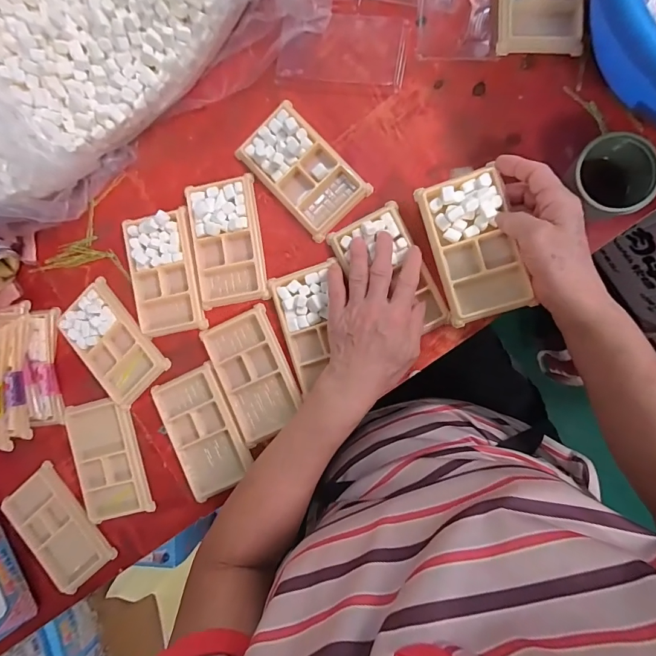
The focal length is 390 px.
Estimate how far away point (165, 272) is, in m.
0.434
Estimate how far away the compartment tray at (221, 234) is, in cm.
43.0
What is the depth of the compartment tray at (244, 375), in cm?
42.9
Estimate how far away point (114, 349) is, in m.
0.439
